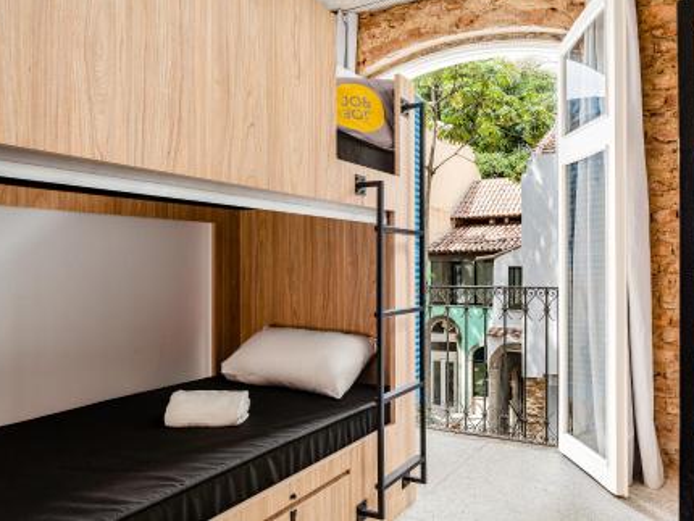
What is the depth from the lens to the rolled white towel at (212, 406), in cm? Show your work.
Opposite edges: (165, 408), (249, 408)
True size parallel to the image plane ≈ 29.4 cm
Size in pixels = 249 − 165 = 84 px
Focal length ≈ 580 px
Depth = focal length × true size ÷ size in pixels = 580 × 29.4 ÷ 84 = 203.0 cm
